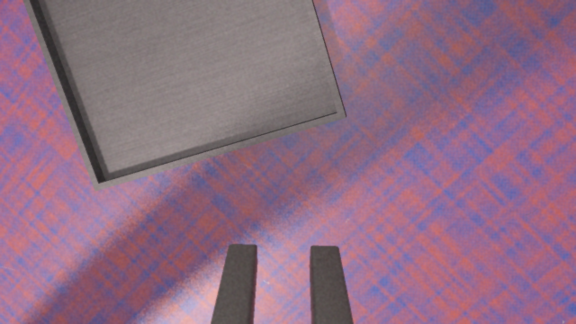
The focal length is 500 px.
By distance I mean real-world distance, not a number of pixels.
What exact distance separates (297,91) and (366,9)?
64 mm

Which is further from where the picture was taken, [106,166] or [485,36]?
[106,166]

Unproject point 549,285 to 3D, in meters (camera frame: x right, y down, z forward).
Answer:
(0.164, 0.078, 0.314)

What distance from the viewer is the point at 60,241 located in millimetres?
360

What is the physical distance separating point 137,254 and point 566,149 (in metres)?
0.287

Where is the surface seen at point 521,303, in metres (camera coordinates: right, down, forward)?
(0.149, 0.090, 0.319)

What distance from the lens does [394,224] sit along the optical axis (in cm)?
32.1

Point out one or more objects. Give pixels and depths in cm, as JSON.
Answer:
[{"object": "tray", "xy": [183, 77], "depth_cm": 32.0}]

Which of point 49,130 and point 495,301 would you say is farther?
point 49,130

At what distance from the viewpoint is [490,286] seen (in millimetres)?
320

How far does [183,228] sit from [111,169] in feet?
0.206

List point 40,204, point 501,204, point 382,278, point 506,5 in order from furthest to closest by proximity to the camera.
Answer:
point 40,204 > point 382,278 > point 501,204 > point 506,5

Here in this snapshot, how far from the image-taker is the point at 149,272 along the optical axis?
0.355 metres

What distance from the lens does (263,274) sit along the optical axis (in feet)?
1.122

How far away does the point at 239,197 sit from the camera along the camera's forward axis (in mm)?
333

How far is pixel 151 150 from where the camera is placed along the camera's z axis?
1.092 ft

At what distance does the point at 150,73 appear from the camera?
1.057 feet

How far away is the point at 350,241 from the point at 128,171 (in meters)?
0.156
